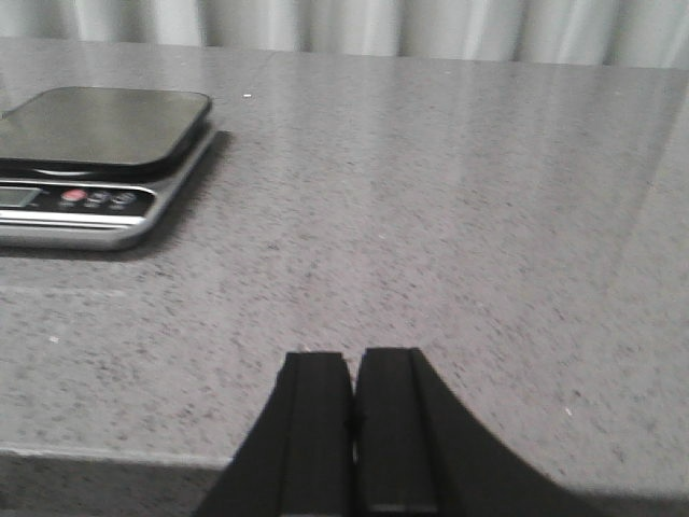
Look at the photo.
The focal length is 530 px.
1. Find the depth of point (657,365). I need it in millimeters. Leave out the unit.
248
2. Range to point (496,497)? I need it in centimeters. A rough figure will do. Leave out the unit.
7
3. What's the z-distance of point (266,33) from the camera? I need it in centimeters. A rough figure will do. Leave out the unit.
75
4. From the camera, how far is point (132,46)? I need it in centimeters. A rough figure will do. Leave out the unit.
72
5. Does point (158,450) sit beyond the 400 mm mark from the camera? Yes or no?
No.
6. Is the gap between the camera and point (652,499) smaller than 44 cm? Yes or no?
Yes.
